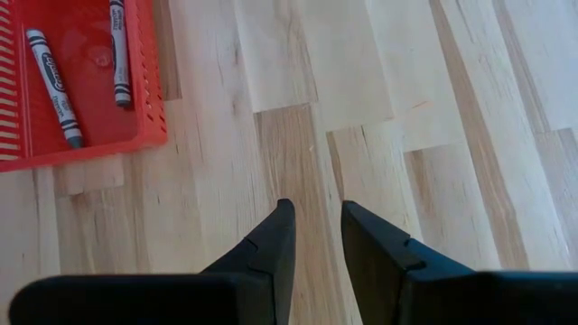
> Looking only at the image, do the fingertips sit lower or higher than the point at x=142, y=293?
In the image, the fingertips appear higher than the point at x=142, y=293.
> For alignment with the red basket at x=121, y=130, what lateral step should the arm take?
Estimate: 12.2 cm to the left.
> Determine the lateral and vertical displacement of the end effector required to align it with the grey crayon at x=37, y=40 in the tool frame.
It's 17.7 cm to the left and 6.4 cm up.
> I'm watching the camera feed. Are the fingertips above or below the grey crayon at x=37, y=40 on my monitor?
In the frame, the fingertips are below the grey crayon at x=37, y=40.
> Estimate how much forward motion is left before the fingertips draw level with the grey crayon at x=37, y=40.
About 10.6 cm along the axis.
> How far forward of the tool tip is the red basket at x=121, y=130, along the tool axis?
8.6 cm or so.
